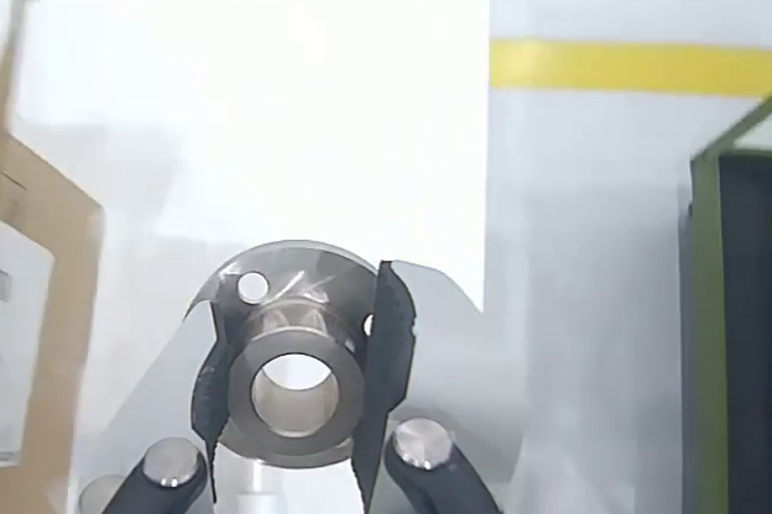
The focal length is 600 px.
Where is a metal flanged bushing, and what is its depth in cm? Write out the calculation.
Pixel: (295, 304)
Endpoints: (267, 463), (291, 242)
Apparent size = √((291 − 267)² + (463 − 242)²) = 222 px
Real size ≈ 5.0 cm
Depth = focal length × real size ÷ apparent size = 600 × 5.0 ÷ 222 = 13.5 cm
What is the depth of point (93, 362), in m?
0.42
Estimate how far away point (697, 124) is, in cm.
102.4
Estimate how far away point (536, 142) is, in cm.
105.2
